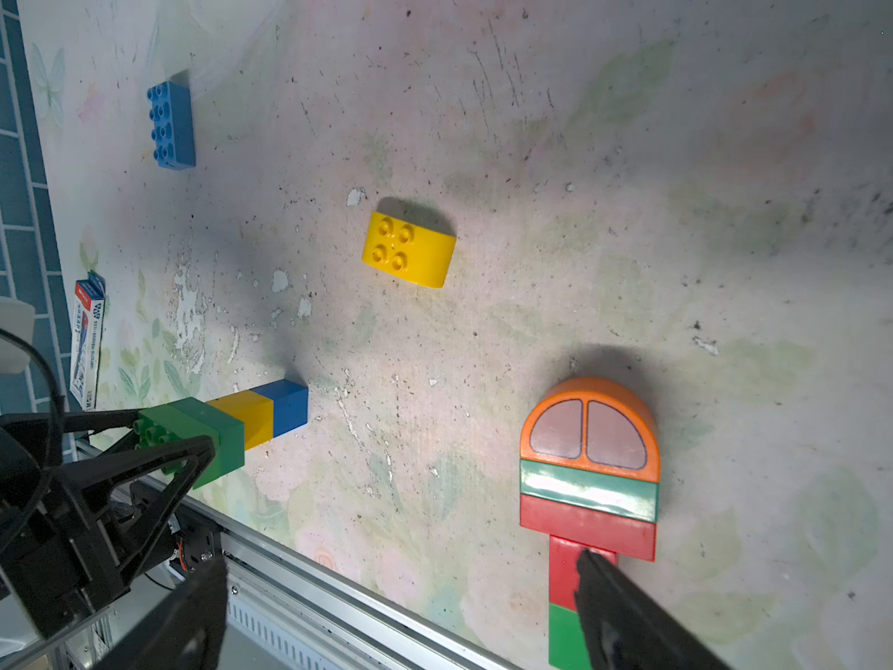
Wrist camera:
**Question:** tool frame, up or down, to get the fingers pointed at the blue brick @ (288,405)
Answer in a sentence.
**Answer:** To aim directly at the blue brick @ (288,405), the end effector must shift, in its own frame, down.

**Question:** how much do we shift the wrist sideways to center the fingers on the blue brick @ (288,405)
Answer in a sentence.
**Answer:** The lateral shift required before the jaws line up with the blue brick @ (288,405) is 86 millimetres left.

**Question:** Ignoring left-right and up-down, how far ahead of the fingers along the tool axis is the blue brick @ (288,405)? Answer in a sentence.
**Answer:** Projected onto the approach axis, the distance from the fingertips to the blue brick @ (288,405) comes to 199 millimetres.

